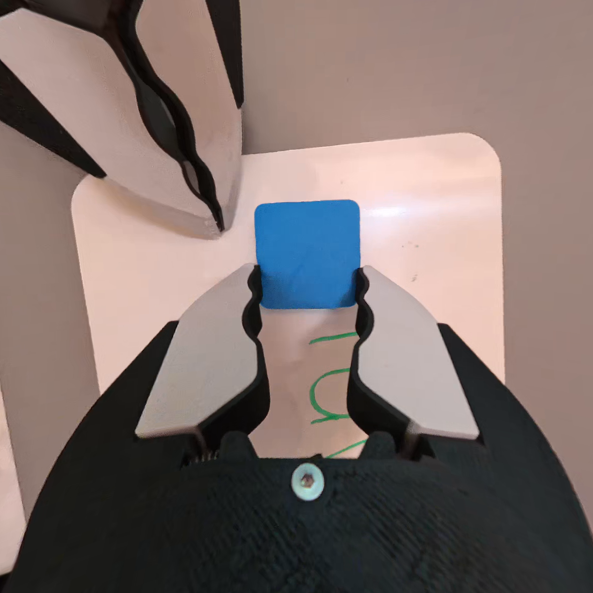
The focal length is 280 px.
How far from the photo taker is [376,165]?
0.14 meters

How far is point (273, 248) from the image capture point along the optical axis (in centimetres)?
13.4

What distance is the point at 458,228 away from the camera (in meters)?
0.14

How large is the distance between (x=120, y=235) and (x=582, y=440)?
283 mm

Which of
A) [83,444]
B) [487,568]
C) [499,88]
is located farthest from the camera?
[499,88]

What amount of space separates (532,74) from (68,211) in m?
0.26

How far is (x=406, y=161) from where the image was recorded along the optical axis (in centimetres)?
14.2

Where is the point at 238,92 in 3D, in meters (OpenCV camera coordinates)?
(-0.023, -0.082, 0.110)

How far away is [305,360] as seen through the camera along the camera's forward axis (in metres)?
0.16

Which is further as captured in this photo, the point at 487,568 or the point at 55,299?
the point at 55,299

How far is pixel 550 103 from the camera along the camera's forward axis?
0.437 ft

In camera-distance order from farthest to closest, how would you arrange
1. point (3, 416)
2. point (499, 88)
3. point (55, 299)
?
point (3, 416) > point (55, 299) > point (499, 88)

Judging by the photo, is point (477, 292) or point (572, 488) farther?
point (477, 292)

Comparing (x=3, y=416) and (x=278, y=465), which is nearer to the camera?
(x=278, y=465)

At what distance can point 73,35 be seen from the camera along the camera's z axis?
0.254 ft

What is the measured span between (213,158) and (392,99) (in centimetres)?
9.8

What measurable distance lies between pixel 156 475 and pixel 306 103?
0.538ft

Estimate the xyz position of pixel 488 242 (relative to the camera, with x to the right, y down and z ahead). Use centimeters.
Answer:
(10.3, -2.9, 14.4)

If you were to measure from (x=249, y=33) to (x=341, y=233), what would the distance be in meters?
0.12

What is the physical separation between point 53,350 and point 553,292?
0.28m

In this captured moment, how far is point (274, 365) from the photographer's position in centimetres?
16.3

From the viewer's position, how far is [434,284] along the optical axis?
0.490ft

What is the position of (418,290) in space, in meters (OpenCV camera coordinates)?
(0.067, -0.004, 0.151)
